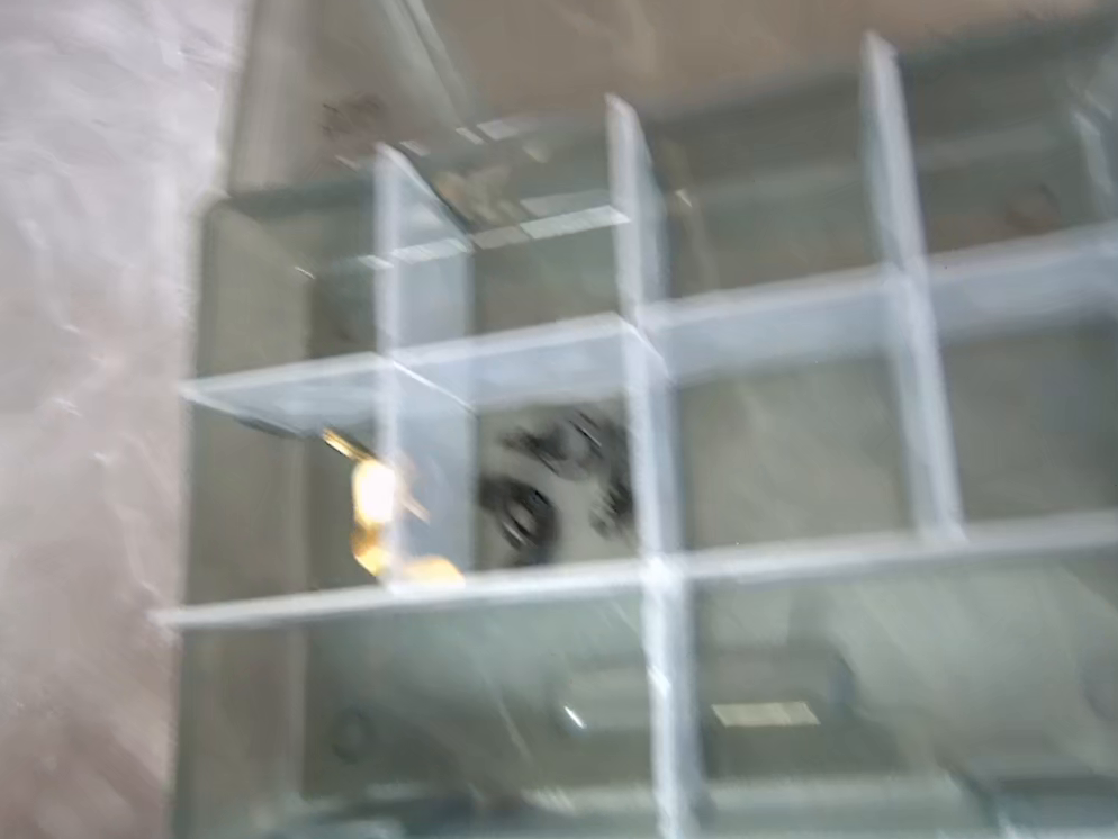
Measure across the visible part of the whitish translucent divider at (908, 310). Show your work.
Real span ≈ 12.7 cm
Edge pixels: (870, 35), (940, 536)
Apparent span = √((940 - 870)² + (536 - 35)²) = 506 px
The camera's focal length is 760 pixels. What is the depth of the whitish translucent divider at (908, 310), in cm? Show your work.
Distance = focal length · real span / apparent span = 760 · 12.7 / 506 = 19.1 cm
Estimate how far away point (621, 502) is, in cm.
25.3
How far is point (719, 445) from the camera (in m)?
0.249
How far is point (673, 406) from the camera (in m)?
0.250
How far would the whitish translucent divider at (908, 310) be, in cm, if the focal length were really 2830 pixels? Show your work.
Distance = focal length · real span / apparent span = 2830 · 12.7 / 506 = 71.0 cm
